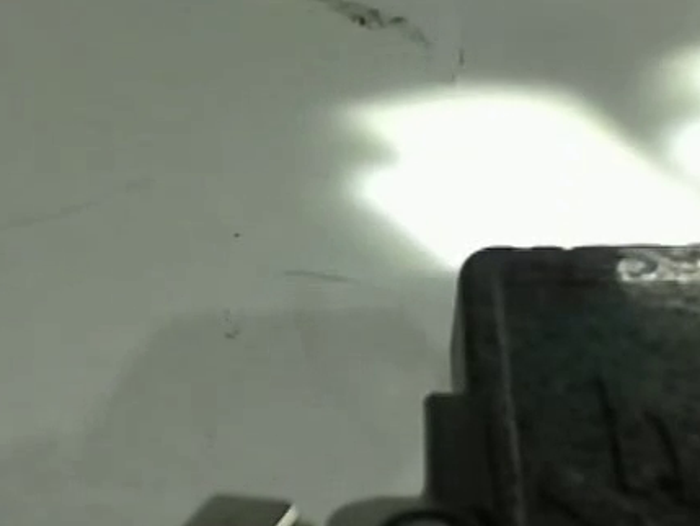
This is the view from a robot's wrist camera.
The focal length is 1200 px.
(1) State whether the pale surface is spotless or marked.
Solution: marked
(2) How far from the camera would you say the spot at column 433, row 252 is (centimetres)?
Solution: 26.1 centimeters
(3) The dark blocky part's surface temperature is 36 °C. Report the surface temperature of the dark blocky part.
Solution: Its surface temperature is 36 °C.
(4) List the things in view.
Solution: dark gripper parts, pale scuffed surface
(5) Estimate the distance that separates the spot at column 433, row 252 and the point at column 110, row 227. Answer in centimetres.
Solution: 7.3 centimeters
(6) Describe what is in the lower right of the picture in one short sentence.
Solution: It is a dark, blocky part with a rounded corner, likely part of the gripper.
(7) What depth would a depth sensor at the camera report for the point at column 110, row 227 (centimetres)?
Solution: 27.5 centimeters
